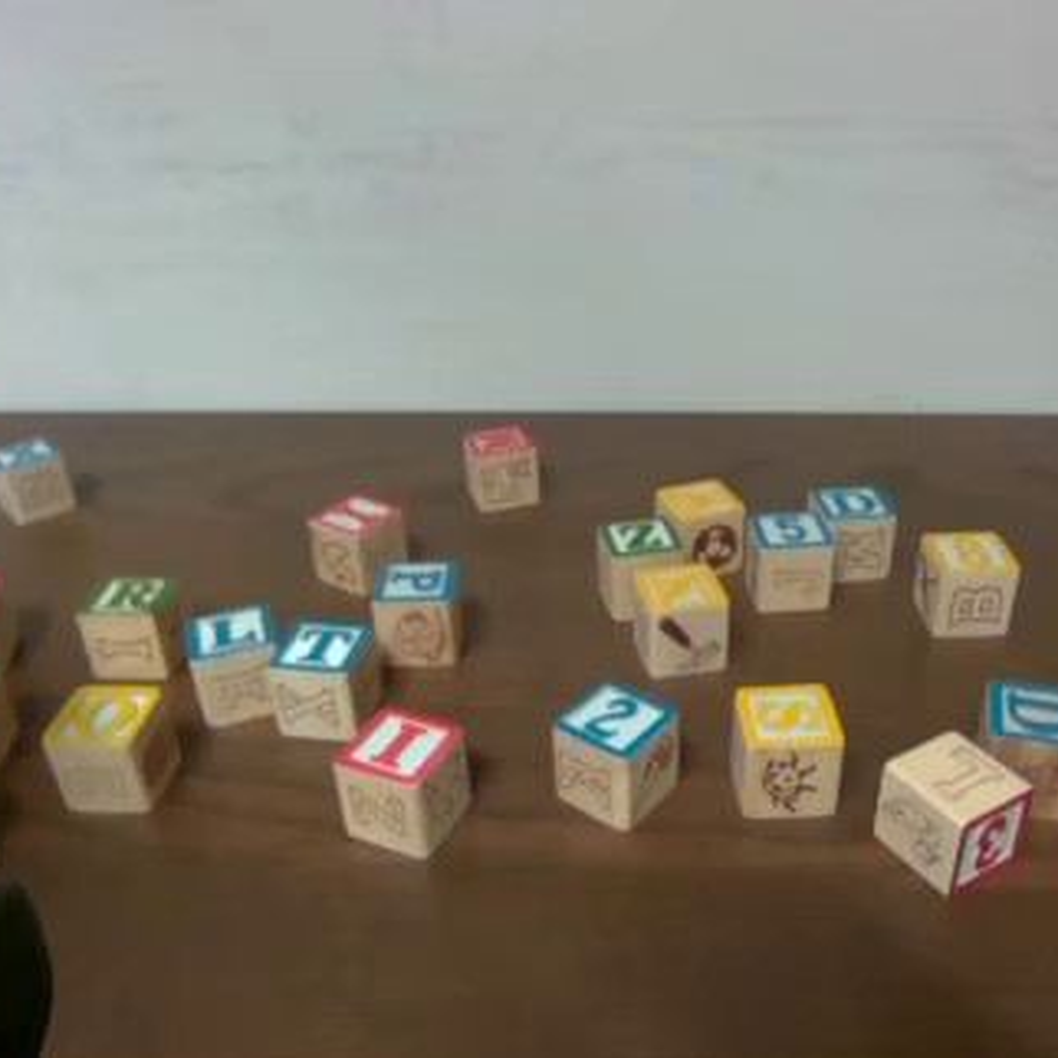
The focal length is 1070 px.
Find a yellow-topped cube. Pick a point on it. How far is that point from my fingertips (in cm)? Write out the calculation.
Where the fingertips would meet: at (572, 979), depth ≈ 9.5 cm
Yellow-topped cube: at (113, 754), depth ≈ 33.4 cm
Ahead = object depth − fingertip depth = 33.4 − 9.5 = 23.9 cm
Right of the fingertips ≈ -14.5 cm
Down from the fingertips ≈ 1.7 cm
Straight-line distance = √(ahead² + right² + down²) = √(23.9² + (-14.5)² + 1.7²) = 28.0 cm
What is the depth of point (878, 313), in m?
0.58
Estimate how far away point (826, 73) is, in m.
0.52
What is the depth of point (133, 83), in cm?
54.9
